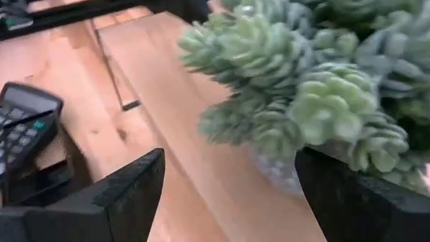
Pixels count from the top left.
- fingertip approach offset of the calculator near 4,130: 0.215 metres.
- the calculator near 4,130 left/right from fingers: 0.311 metres left.
